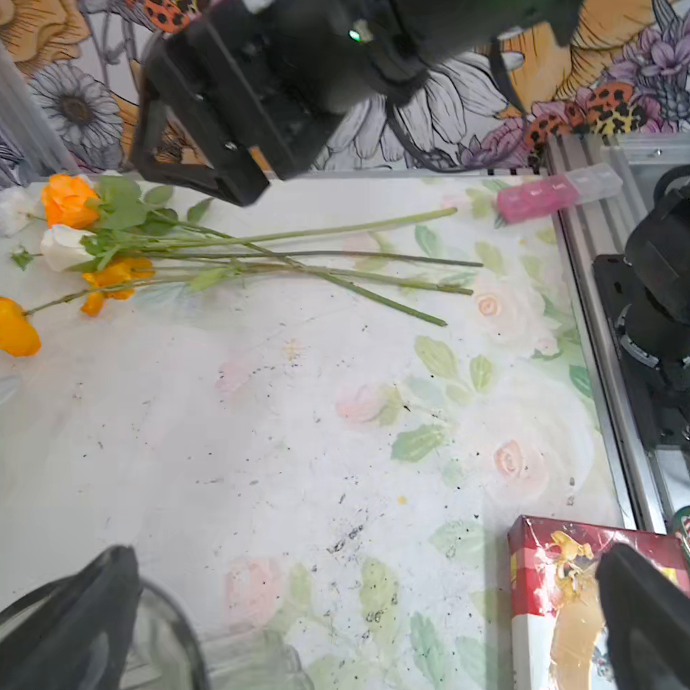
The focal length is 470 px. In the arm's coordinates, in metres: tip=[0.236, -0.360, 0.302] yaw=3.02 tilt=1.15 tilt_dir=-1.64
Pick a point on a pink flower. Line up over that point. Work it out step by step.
Pink flower: at (253, 586)
Where the gripper would land: (409, 677)
Gap right in the picture ~ -0.114 m
Gap up in the picture ~ 0.054 m
Picture right, in the arm's axes = (cos(yaw), sin(yaw)) = (cos(3.02), sin(3.02)) = (-0.993, 0.121)
Picture up, in the arm's axes = (-sin(yaw), cos(yaw)) = (-0.121, -0.993)
Move = gap right * picture right + gap up * picture up = -0.114 * (-0.993, 0.121) + 0.054 * (-0.121, -0.993) = (0.107, -0.067) m
New position = tip + move = (0.236, -0.360) + (0.107, -0.067) = (0.343, -0.427) m
Length of the move = sqrt(0.107**2 + (-0.067)**2) = 0.126 m
Lined up already (within 0.02 m)? 0.126 >= 0.02, so no
